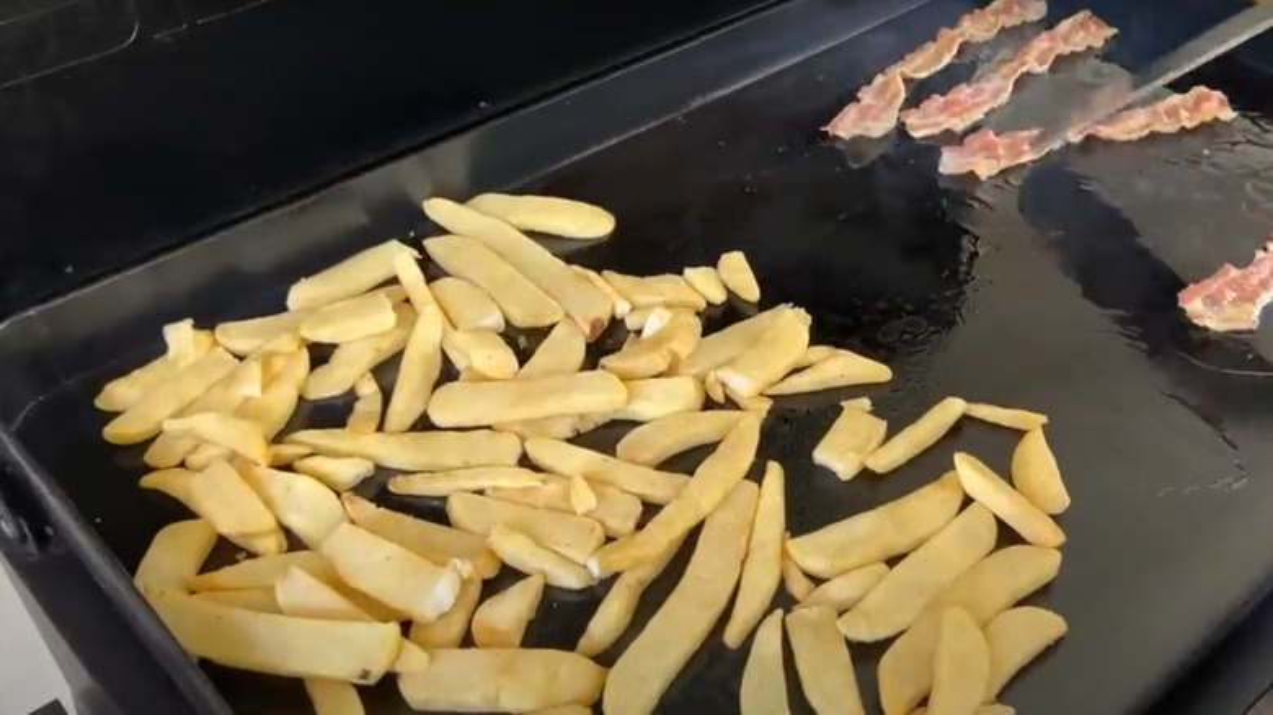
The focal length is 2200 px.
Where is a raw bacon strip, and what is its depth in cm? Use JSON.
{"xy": [1006, 77], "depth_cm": 129.2}
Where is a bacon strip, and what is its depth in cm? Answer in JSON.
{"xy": [1110, 129], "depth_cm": 126.2}
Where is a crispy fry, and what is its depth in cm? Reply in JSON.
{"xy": [416, 448], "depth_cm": 100.3}
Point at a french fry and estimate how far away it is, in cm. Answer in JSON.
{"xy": [279, 640], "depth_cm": 90.9}
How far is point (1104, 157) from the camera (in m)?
1.25
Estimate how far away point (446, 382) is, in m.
1.06
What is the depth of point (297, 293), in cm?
108.1
